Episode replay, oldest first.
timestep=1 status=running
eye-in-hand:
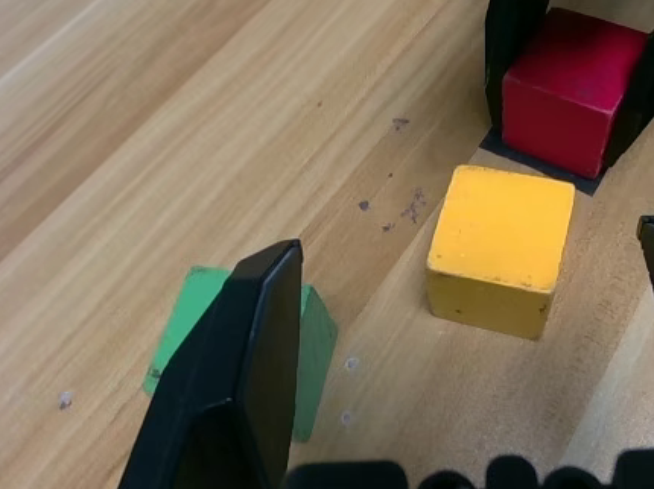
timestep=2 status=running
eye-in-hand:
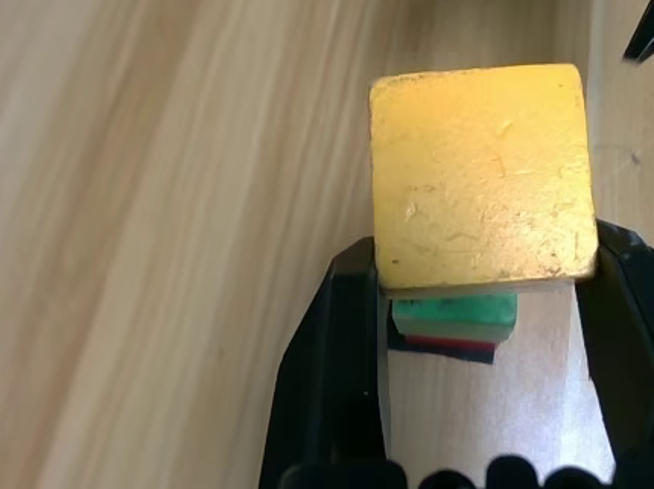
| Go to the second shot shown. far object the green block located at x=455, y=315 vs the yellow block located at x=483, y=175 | the green block |
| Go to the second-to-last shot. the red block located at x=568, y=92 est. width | 4.1 centimetres |
